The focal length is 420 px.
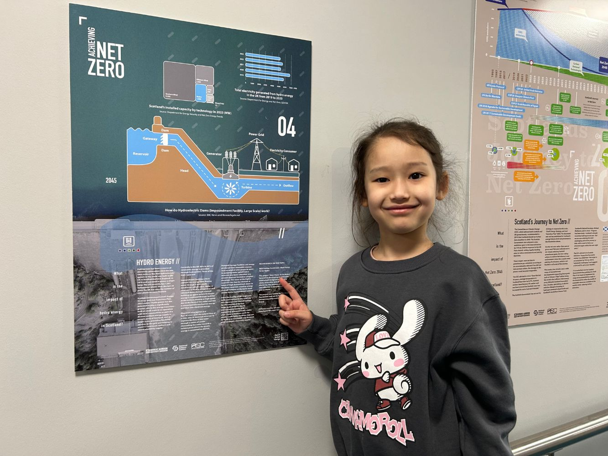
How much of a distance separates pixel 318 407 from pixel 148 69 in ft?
2.43

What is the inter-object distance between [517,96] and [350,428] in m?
0.84

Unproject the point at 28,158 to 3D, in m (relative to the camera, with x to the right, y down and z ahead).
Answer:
(-0.44, -0.11, 0.67)

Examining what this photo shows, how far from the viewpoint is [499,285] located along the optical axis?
101 cm

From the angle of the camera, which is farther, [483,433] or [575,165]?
[575,165]

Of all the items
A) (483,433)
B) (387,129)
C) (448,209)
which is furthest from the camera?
(448,209)

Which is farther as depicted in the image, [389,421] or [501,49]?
[501,49]

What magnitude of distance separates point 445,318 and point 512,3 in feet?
2.57

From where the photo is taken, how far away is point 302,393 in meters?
0.88

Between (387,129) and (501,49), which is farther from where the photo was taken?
(501,49)

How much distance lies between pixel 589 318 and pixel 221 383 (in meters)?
1.01

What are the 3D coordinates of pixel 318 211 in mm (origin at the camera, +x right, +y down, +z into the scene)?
(29, -34, 868)

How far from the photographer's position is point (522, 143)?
1021 millimetres

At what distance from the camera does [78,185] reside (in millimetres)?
693

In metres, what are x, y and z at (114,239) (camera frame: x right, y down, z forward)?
(-0.33, 0.02, 0.72)

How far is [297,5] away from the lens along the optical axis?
32.2 inches

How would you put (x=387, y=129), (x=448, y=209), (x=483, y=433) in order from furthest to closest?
(x=448, y=209) → (x=387, y=129) → (x=483, y=433)

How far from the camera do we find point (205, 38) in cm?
75

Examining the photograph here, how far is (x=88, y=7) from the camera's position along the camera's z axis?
0.68 m

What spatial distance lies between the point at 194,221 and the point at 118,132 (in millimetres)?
198

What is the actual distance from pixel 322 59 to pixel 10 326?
0.73 m

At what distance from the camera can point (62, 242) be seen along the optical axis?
693 millimetres

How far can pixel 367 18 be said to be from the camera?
0.88 metres
